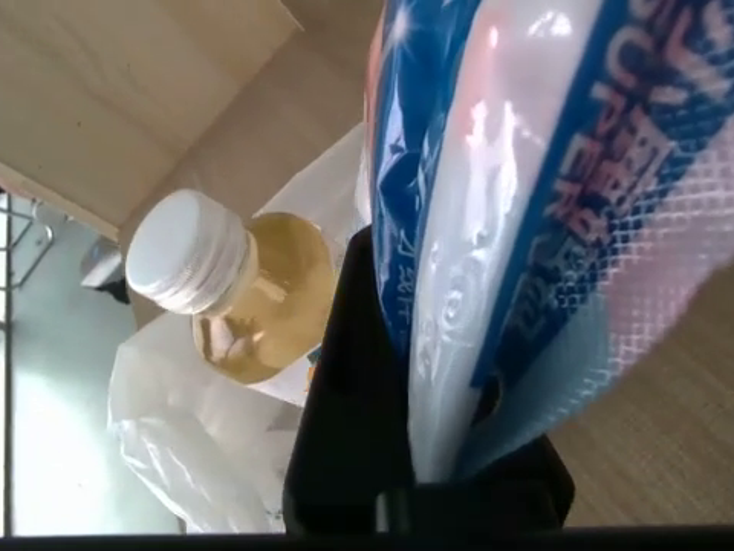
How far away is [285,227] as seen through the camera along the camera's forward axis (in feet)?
0.61

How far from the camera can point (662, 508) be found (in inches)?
7.81

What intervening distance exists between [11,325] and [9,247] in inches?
24.39

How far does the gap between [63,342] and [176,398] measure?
234.8cm

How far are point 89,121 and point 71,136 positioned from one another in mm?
26

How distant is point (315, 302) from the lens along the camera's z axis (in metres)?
0.18

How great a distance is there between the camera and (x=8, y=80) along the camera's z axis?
0.45m

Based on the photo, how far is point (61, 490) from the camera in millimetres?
1750

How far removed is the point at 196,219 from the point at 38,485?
2.21m

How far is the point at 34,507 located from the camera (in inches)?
70.12

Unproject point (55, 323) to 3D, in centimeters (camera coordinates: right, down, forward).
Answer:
(-150.0, 23.2, 232.6)

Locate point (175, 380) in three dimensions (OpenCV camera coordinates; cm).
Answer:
(-10.8, 5.9, 27.5)

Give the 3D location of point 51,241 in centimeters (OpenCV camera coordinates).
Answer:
(-177.8, -19.5, 271.4)

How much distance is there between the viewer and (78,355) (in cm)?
209.9

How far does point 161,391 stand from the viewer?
0.891 feet

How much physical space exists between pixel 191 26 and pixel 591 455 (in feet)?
1.65

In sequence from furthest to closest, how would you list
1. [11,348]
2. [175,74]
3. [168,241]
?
1. [11,348]
2. [175,74]
3. [168,241]

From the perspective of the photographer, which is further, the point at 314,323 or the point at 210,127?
the point at 210,127

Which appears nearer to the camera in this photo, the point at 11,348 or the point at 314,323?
the point at 314,323

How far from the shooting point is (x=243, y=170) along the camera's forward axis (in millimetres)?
492

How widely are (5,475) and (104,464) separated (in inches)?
24.60

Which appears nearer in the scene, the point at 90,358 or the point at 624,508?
the point at 624,508

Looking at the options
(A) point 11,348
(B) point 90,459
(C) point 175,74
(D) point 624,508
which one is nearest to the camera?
(D) point 624,508
